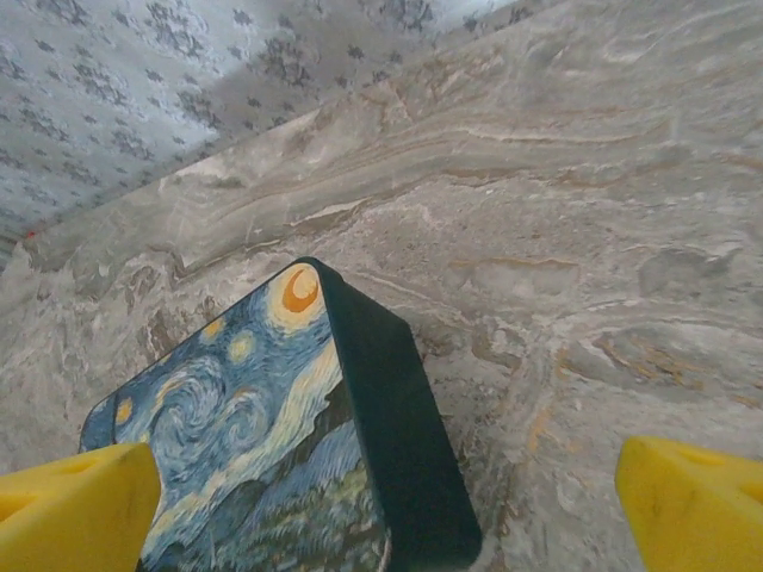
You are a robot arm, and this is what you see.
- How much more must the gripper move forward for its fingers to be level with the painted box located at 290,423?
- 0.06m
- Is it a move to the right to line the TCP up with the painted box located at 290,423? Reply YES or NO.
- NO
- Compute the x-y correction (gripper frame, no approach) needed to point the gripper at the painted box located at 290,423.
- left by 0.04m, down by 0.05m
